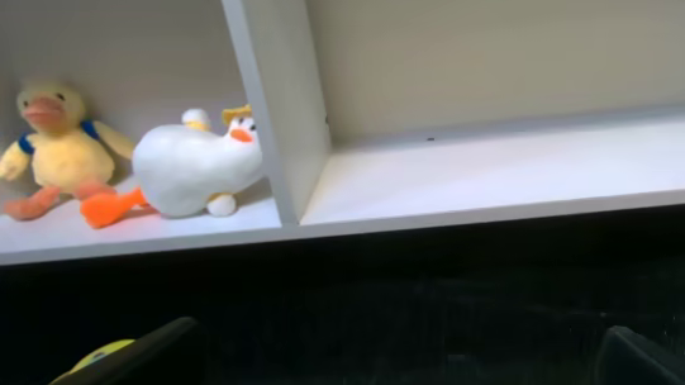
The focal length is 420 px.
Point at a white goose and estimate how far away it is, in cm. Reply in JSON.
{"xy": [190, 170], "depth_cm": 32.5}
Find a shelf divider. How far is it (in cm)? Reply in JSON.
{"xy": [271, 96], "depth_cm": 28.4}
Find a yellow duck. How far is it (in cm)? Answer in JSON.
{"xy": [53, 141], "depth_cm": 39.5}
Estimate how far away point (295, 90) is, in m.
0.34
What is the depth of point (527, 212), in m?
0.31
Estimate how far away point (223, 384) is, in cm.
30.2
